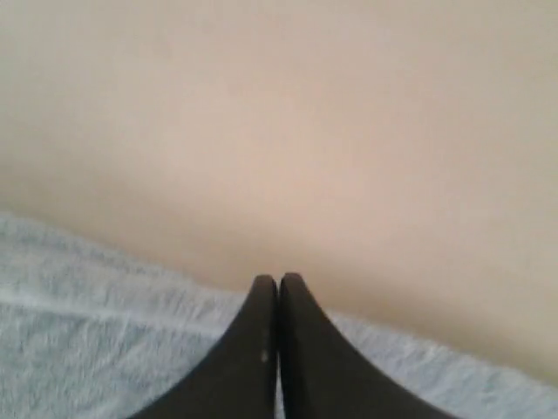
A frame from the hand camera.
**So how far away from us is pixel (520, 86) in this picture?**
15.8 centimetres

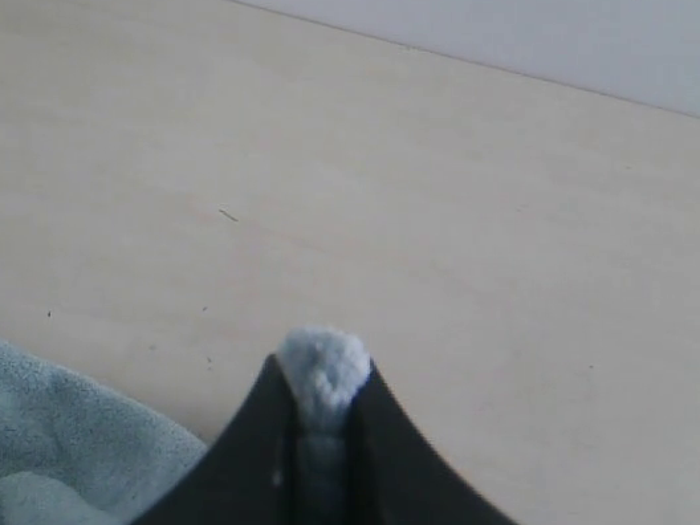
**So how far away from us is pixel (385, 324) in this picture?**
48.5 centimetres

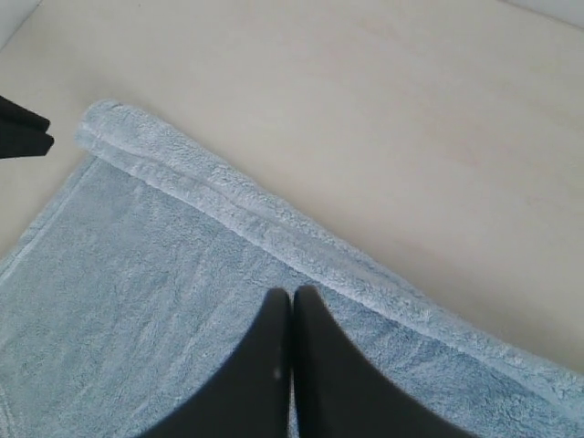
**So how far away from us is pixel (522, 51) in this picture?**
29.3 centimetres

